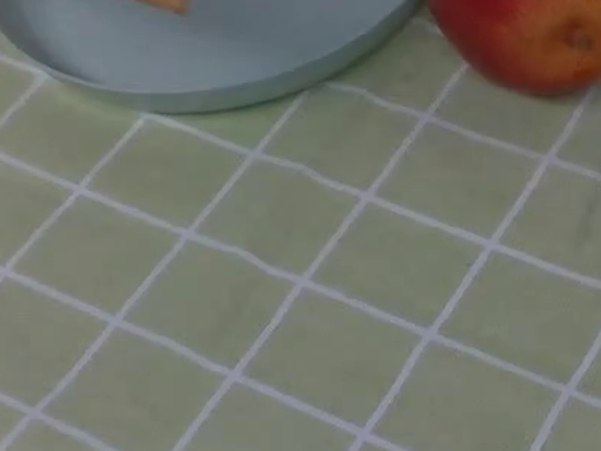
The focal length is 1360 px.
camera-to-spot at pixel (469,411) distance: 394 millimetres
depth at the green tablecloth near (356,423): 401 millimetres
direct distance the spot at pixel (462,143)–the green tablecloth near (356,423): 112 millimetres
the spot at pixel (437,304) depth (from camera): 422 millimetres
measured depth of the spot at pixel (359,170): 465 millimetres
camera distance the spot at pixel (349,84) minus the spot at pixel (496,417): 100 millimetres
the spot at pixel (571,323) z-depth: 406 millimetres
